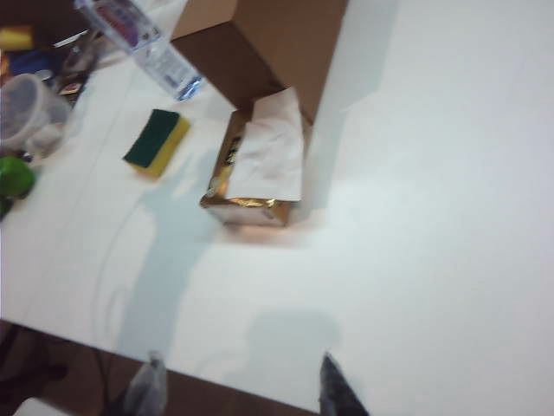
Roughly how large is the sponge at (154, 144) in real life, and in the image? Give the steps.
Physical size ≈ 10.6 cm
Edges: (139, 170), (175, 113)
Size in pixels = √((175 − 139)² + (170 − 113)²) = 67 px
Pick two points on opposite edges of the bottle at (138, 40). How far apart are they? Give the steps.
Physical size ≈ 5.8 cm
Edges: (128, 53), (153, 25)
Size in pixels = √((153 − 128)² + (53 − 25)²) = 38 px
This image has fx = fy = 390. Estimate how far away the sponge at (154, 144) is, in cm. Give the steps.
Distance from the camera = focal length × physical size / size in pixels = 390 × 10.6 / 67 = 61.7 cm
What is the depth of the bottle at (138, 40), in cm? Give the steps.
Distance from the camera = focal length × physical size / size in pixels = 390 × 5.8 / 38 = 59.5 cm
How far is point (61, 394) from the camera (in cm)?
161.8
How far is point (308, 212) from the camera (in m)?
0.453
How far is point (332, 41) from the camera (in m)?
0.535
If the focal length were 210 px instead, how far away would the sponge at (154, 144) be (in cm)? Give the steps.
Distance from the camera = focal length × physical size / size in pixels = 210 × 10.6 / 67 = 33.2 cm
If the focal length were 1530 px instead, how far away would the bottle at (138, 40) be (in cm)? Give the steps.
Distance from the camera = focal length × physical size / size in pixels = 1530 × 5.8 / 38 = 233.5 cm
